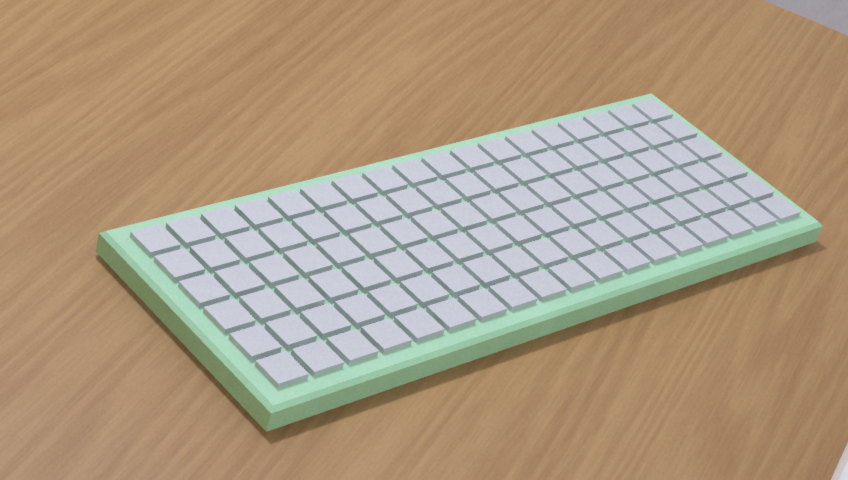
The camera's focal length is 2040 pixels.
<question>How much more remote from the camera is the spot at column 841, row 66 than the spot at column 168, row 235? Reply in plain English.</question>
<answer>by 0.335m</answer>
<question>So how far away from us is the keyboard at column 448, row 253 in this picture? Reply in plain English.</question>
<answer>Approximately 0.945m.</answer>
<question>The spot at column 267, row 315 and the spot at column 737, row 186: which of them is farther from the lens? Reply in plain English.</question>
<answer>The spot at column 737, row 186, by depth.</answer>
<question>What is the depth value of the spot at column 561, row 199? Reply in plain English.</question>
<answer>1.004m or so.</answer>
<question>How far is it from the spot at column 804, row 175 over to the keyboard at column 448, row 253? Reply in plain English.</question>
<answer>I'd say 0.264m.</answer>
<question>Does the spot at column 654, row 170 fall at a range of less than 1.4m from the camera?</question>
<answer>yep</answer>
